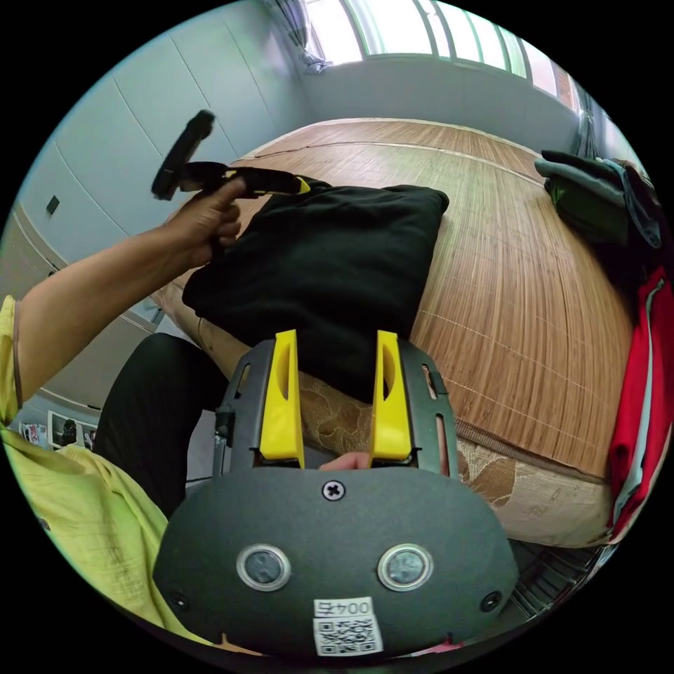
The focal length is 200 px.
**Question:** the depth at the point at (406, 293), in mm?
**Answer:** 168

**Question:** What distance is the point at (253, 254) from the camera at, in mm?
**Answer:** 245

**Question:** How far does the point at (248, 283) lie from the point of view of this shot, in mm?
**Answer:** 219

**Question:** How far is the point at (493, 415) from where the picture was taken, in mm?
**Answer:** 149

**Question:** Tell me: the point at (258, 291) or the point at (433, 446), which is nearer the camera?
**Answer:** point at (433, 446)

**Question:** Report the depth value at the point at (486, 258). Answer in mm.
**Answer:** 221

